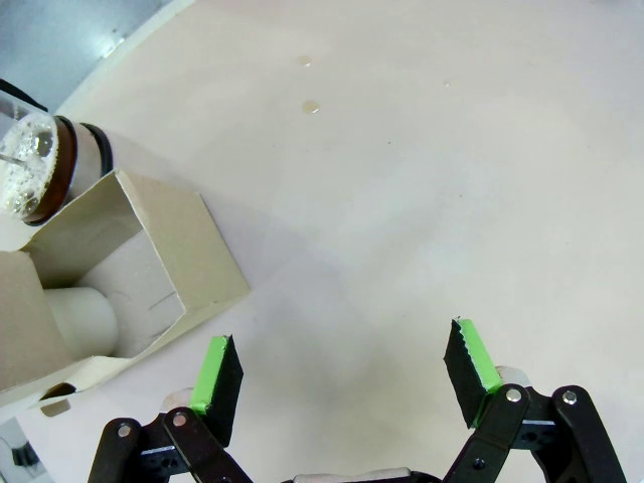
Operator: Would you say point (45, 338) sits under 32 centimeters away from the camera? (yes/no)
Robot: Yes
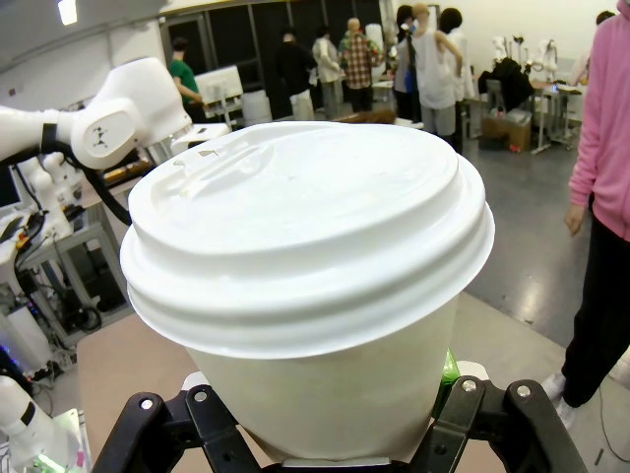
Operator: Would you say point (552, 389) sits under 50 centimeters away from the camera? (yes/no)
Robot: No
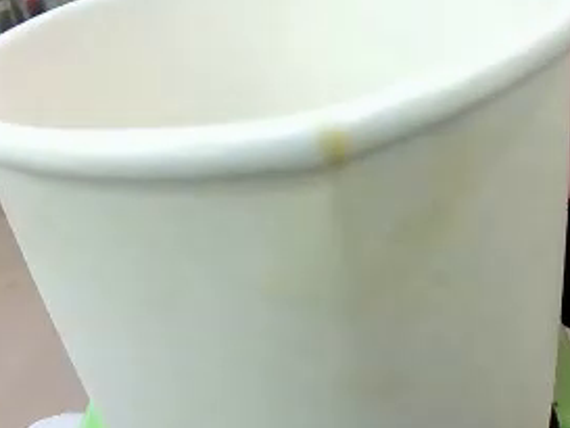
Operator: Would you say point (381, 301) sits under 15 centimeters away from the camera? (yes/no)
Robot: Yes
